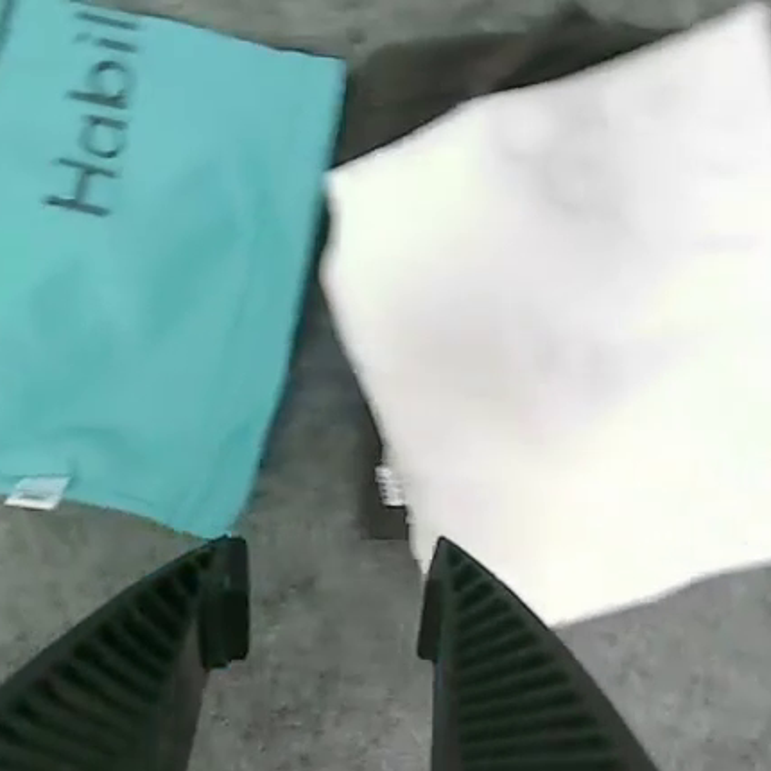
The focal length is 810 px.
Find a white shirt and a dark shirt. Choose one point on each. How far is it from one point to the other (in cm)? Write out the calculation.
White shirt: pixel (594, 343), depth ≈ 25.3 cm
Dark shirt: pixel (433, 92), depth ≈ 26.5 cm
Offset in the image plane ≈ 9.5 cm
Depth offset = 26.5 − 25.3 = 1.2 cm
Total distance = √(offset in the image plane² + depth offset²) = √(9.5² + 1.2²) = 9.6 cm
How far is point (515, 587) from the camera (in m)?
0.255
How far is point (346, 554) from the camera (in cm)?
27.9
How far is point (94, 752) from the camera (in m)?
0.087
